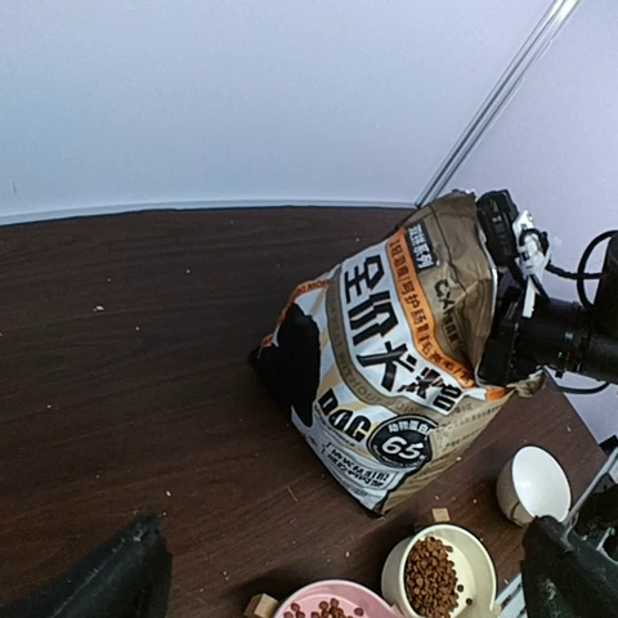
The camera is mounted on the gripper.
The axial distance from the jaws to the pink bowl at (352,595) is 6.0 inches.
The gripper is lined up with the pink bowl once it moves 0.3 inches to the right and 11.5 inches down.
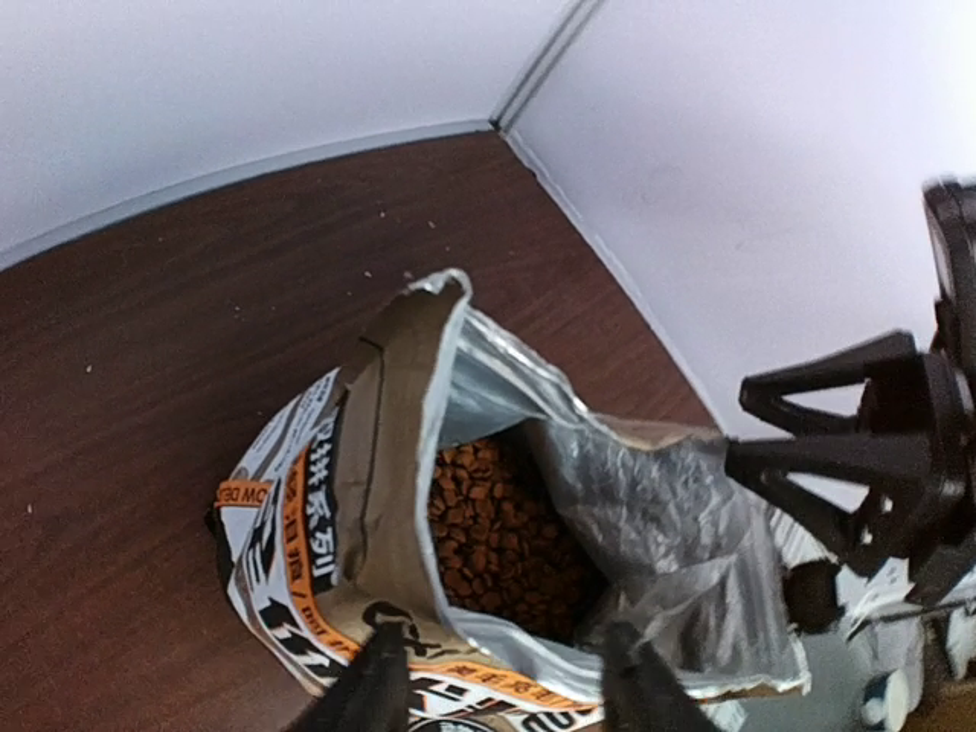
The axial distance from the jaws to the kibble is 4.5 inches.
